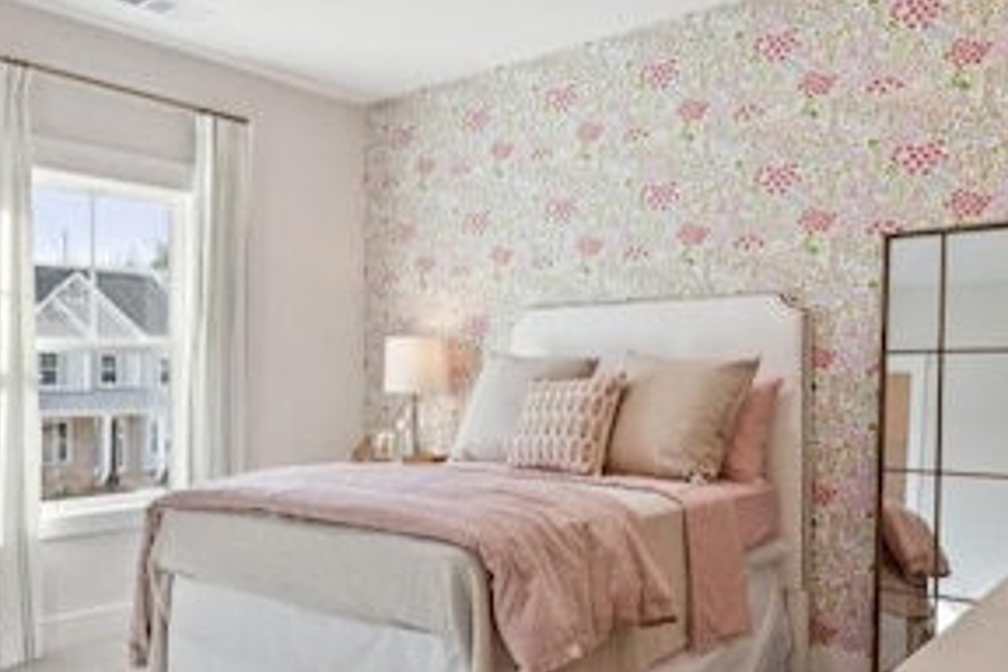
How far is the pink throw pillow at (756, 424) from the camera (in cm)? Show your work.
Opposite edges: (759, 379), (743, 483)
Physical size ≈ 38.2 cm
Size in pixels = √((759 - 743)² + (483 - 379)²) = 105 px
Focal length ≈ 950 px
Distance = focal length × physical size / size in pixels = 950 × 38.2 / 105 = 345.6 cm
